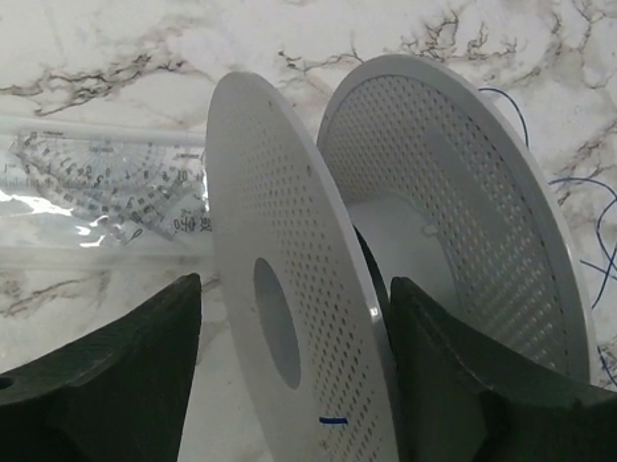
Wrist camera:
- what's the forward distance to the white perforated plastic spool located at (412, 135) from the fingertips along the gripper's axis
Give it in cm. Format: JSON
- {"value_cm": 6.5}
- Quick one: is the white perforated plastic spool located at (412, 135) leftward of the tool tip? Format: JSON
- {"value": false}
